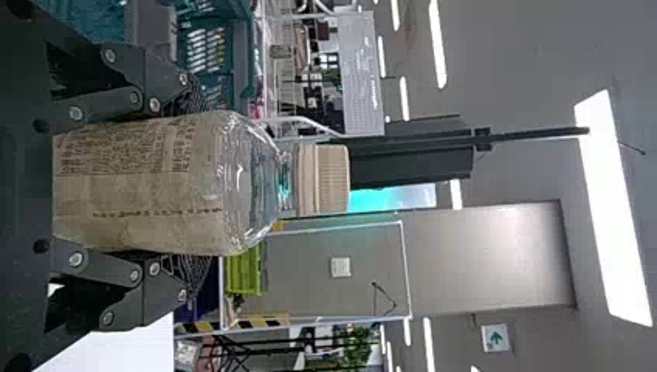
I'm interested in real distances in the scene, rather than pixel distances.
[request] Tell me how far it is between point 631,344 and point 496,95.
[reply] 7.3 ft.
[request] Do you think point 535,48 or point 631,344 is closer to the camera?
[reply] Point 631,344.
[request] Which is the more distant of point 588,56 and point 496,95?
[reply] Point 496,95.
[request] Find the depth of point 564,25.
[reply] 7.4 ft.
